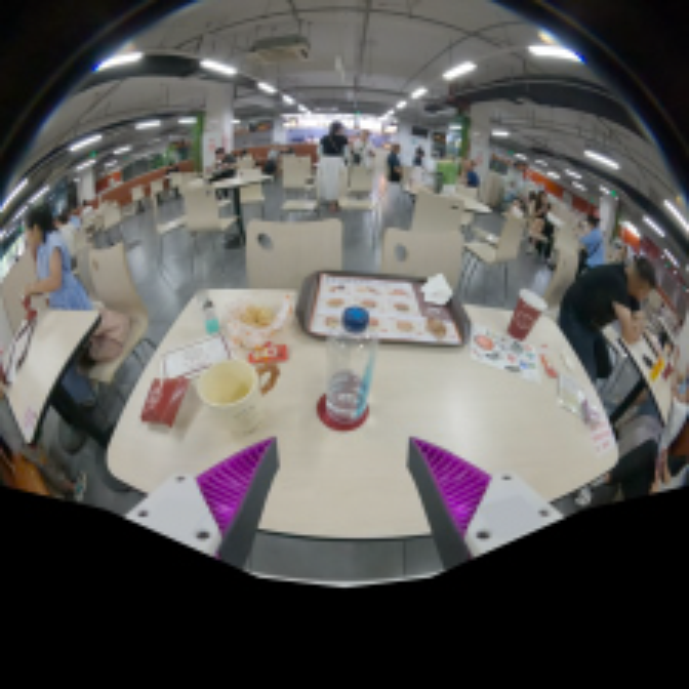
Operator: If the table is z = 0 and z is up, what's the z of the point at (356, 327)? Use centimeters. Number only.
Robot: 19.7
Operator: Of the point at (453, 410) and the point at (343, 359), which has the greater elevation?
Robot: point at (343, 359)
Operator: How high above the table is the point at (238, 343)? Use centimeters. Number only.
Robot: 1.6
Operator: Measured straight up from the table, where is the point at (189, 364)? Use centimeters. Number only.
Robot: 0.0
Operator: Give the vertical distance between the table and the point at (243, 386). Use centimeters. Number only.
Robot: 5.2
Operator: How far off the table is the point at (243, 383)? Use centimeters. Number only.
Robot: 5.8
